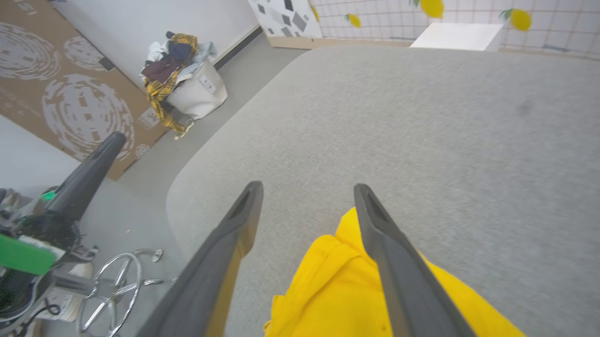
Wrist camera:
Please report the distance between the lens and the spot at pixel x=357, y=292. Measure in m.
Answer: 0.197 metres
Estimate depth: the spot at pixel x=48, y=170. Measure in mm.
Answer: 1217 millimetres
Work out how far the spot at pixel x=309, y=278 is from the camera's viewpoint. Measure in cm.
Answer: 21.4 centimetres
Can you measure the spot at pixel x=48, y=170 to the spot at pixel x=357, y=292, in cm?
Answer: 177.1 centimetres
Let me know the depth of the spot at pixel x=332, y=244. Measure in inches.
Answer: 8.7 inches
